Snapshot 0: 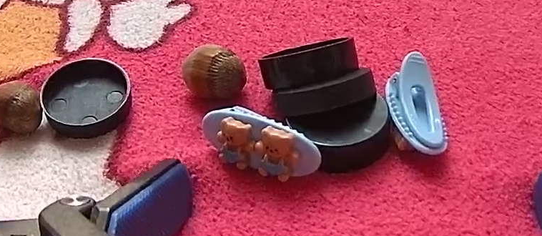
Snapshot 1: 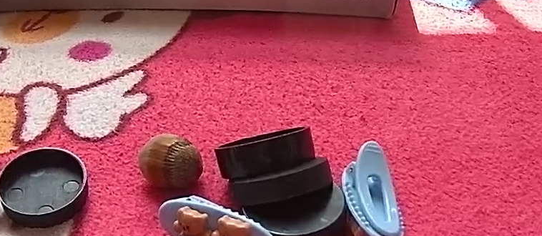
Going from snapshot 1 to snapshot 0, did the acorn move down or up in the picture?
up
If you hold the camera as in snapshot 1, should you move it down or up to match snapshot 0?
down
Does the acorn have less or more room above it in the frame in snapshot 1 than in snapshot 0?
more
